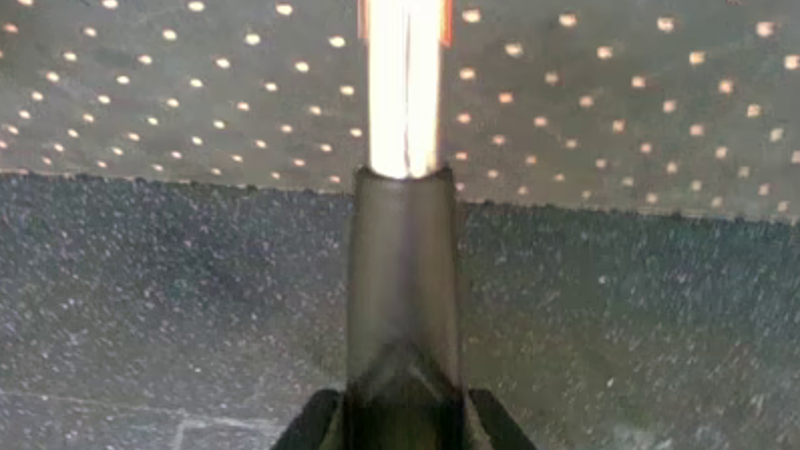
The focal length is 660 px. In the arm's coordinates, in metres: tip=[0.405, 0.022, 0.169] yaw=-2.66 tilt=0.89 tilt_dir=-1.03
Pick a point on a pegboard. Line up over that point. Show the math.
Pegboard: pixel (750, 49)
Where the gripper would land: (402, 399)
Error right in the image ≈ 0.089 m
Error up in the image ≈ 0.098 m
Image right, in the arm's axes = (cos(yaw), sin(yaw)) = (cos(-2.66), sin(-2.66)) = (-0.886, -0.463)
Image up, in the arm's axes = (-sin(yaw), cos(yaw)) = (0.463, -0.886)
Move = error right · image right + error up · image up = 0.089 · (-0.886, -0.463) + 0.098 · (0.463, -0.886) = (-0.033, -0.128) m
Target = tip + move = (0.405, 0.022) + (-0.033, -0.128) = (0.372, -0.106) m
Length of the move = √((-0.033)² + (-0.128)²) = 0.132 m
Lined up before moving (within 0.02 m)? 0.132 ≥ 0.02, so no
